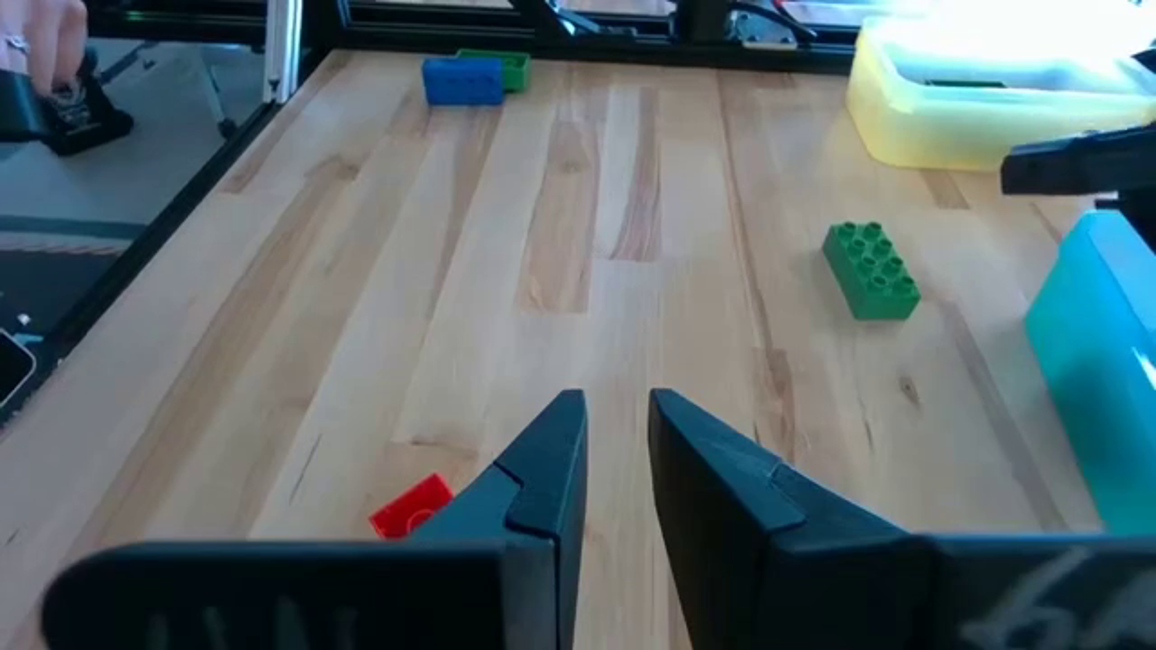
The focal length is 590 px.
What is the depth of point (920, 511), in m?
0.259
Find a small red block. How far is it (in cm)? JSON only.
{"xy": [410, 508], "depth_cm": 23.5}
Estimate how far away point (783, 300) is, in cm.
34.7
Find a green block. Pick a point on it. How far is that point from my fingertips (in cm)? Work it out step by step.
Where the fingertips would meet: pixel (632, 422), depth ≈ 10.9 cm
Green block: pixel (880, 291), depth ≈ 32.5 cm
Forward = object depth − fingertip depth = 32.5 − 10.9 = 21.6 cm
Right of the fingertips ≈ 15.8 cm
Down from the fingertips ≈ -3.5 cm
Straight-line distance = √(forward² + right² + down²) = √(21.6² + 15.8² + (-3.5)²) = 27.0 cm
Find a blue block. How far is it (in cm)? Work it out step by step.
Location: (463, 80)
Edge pixels: (423, 81), (501, 81)
Size in the image = 501 − 423 = 78 px
Real size ≈ 6.5 cm
Distance from the camera = focal length × real size / size in the image = 590 × 6.5 / 78 = 49.2 cm
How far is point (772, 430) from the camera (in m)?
0.286
